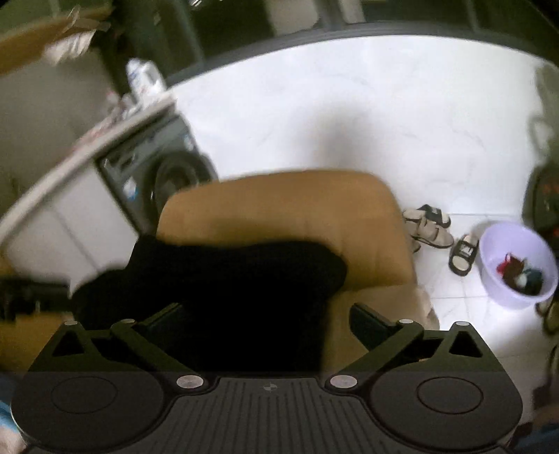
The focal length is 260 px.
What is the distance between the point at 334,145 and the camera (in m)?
1.19

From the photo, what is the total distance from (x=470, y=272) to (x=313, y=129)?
1044mm

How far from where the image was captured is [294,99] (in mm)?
1114

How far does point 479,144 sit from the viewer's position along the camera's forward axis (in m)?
0.86

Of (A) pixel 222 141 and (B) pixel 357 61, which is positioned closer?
(B) pixel 357 61

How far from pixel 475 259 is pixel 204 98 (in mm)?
1674

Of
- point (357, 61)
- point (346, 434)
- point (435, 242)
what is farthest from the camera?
point (435, 242)

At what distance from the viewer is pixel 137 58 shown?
124.2cm

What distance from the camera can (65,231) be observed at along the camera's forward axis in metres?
0.80

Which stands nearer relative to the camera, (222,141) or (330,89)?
(330,89)

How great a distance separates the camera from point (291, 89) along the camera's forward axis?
3.557 feet

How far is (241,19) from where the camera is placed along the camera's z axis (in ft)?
3.20

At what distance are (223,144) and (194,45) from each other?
2.144 feet

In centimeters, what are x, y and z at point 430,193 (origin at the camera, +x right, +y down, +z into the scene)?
(85.2, -25.2, 115.2)

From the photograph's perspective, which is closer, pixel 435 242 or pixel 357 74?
pixel 357 74

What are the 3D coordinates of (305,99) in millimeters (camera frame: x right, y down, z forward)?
(181, -671, 1092)

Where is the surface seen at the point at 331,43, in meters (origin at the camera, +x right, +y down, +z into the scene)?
(0.282, -0.865, 0.868)

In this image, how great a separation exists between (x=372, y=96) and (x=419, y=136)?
0.28 meters

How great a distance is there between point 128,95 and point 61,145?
59.0 centimetres

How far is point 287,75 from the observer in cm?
104.6

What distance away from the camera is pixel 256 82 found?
1.12 metres

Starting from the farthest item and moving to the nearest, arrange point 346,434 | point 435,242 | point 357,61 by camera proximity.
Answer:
point 435,242 → point 357,61 → point 346,434

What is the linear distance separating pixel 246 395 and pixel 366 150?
50.87 inches
